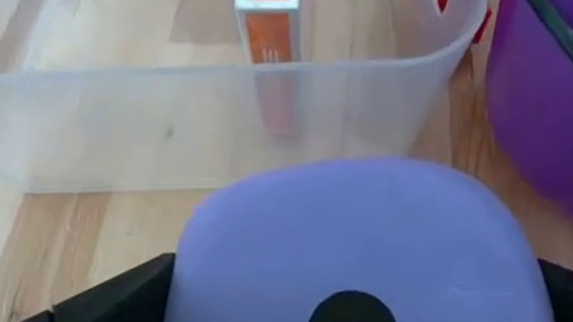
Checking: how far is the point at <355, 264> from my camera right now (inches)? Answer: 3.1 in, roughly.
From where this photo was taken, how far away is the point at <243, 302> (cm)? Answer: It's 7.8 cm away.
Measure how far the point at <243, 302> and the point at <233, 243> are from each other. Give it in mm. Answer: My estimate is 11 mm.
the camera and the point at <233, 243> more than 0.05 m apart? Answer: Yes.
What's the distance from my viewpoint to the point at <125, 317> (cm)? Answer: The point at <125, 317> sits about 8.0 cm away.
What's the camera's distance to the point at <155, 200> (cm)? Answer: 17.1 cm.
